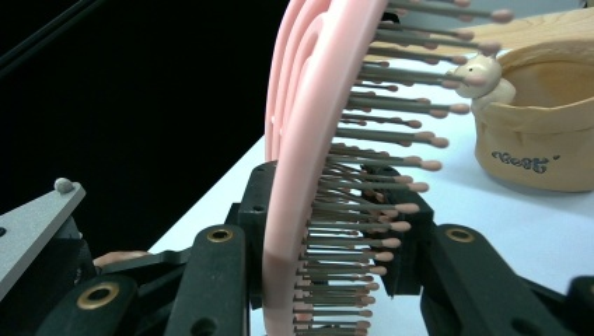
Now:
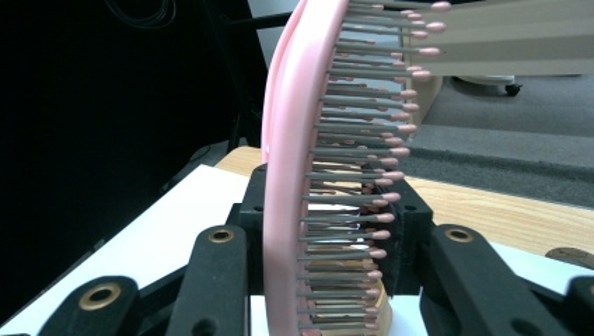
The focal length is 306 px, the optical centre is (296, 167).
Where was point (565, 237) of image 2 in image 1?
out of view
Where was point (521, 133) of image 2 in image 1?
out of view
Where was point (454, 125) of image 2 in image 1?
out of view
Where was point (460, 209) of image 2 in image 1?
out of view
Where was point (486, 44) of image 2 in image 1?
out of view
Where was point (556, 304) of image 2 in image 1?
on the gripper
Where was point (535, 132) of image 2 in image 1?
out of view
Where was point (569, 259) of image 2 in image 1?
out of view
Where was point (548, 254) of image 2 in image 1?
out of view
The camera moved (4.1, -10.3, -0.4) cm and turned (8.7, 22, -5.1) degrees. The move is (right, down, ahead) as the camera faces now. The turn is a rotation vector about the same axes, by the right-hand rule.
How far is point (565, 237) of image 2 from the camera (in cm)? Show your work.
In image 1: out of view, so can't triangulate
Depth ≈ 31.5 cm
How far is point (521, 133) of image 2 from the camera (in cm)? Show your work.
In image 1: out of view, so can't triangulate
Depth ≈ 135.6 cm
